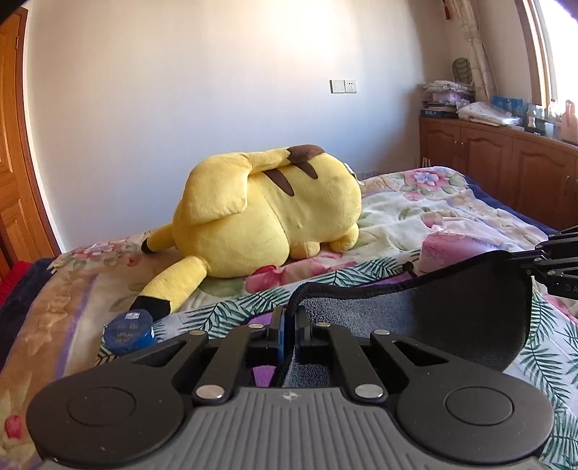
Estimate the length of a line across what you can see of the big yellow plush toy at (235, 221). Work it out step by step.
Real size ≈ 21.4 cm
Edges: (212, 156), (254, 272)
Size in the image = sqrt((254 - 212)^2 + (272 - 156)^2) = 123 px
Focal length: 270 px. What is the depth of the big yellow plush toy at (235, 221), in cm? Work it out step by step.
Distance from the camera = focal length * real size / size in the image = 270 * 21.4 / 123 = 47.0 cm
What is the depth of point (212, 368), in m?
0.069
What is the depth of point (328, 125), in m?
1.394
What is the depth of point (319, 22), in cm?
109.9
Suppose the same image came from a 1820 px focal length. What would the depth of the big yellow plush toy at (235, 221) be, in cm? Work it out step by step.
Distance from the camera = focal length * real size / size in the image = 1820 * 21.4 / 123 = 316.7 cm
